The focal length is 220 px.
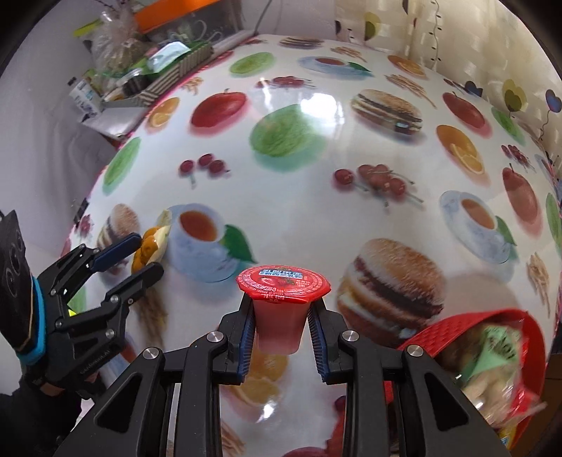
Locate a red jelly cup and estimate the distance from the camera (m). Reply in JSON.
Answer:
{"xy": [283, 299], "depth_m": 0.093}

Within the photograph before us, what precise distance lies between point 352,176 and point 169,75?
43.6 cm

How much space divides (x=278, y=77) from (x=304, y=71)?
42 millimetres

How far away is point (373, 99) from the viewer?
218 mm

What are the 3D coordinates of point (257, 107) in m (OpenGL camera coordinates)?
(-0.029, 0.168, -0.239)

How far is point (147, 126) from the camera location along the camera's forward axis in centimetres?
27.7

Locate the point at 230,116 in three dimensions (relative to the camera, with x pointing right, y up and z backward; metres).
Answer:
(-0.065, 0.157, -0.241)

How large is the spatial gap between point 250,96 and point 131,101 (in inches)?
12.10

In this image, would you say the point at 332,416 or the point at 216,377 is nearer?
the point at 216,377

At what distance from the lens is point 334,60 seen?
0.263 m

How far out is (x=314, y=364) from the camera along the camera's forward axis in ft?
0.468

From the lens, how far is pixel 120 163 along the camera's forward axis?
0.262 metres

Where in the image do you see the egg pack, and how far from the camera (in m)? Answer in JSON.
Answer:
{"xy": [149, 246], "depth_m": 0.164}

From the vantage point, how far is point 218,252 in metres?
0.184

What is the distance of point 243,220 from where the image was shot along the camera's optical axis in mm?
190

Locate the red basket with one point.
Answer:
[457, 327]

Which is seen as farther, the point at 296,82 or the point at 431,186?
the point at 296,82

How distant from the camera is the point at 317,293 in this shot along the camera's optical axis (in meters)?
0.098

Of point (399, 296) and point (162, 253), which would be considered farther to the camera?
point (162, 253)

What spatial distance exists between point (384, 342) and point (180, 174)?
262 mm
